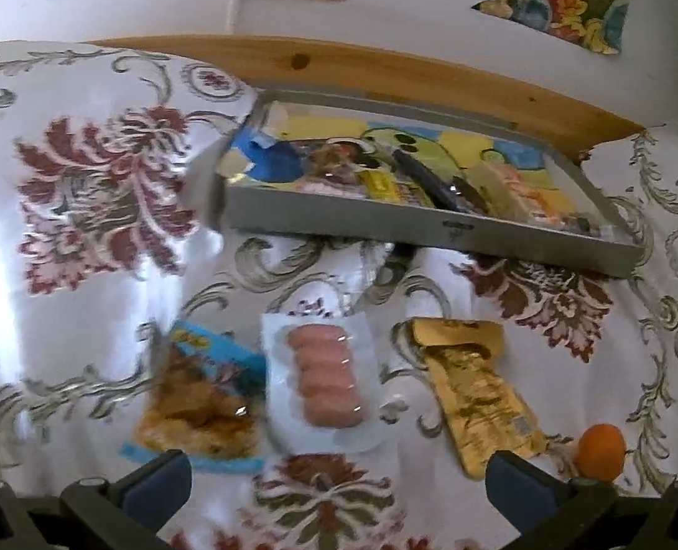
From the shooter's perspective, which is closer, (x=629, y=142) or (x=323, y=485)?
(x=323, y=485)

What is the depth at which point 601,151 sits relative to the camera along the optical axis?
47.9cm

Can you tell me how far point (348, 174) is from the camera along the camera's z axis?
1.222 feet

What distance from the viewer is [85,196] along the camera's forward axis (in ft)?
0.93

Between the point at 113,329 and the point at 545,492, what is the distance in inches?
9.24

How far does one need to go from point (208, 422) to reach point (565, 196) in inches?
17.36

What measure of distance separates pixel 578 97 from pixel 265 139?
0.46 meters

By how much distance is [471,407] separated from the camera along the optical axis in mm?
254

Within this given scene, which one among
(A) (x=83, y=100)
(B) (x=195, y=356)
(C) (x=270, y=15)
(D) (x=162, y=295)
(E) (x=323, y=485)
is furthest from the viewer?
(C) (x=270, y=15)

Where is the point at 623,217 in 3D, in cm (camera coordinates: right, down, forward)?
(29.0, -6.9, 40.7)

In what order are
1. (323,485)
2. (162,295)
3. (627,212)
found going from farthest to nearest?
(627,212)
(162,295)
(323,485)

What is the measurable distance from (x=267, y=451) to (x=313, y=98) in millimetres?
417

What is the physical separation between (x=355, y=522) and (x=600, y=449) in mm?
151

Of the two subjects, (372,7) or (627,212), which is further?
(372,7)

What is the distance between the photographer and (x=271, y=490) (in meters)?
0.20

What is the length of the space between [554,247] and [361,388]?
0.662ft

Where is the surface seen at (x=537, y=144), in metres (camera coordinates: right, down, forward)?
(0.250, -0.174, 0.535)

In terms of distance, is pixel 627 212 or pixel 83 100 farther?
pixel 627 212

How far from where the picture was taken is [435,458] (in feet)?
0.78

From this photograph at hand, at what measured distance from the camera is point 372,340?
0.902 feet

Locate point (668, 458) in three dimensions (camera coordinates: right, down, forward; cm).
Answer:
(22.3, 11.4, 23.2)

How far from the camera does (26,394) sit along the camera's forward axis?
188 millimetres

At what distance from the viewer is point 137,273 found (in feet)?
0.89
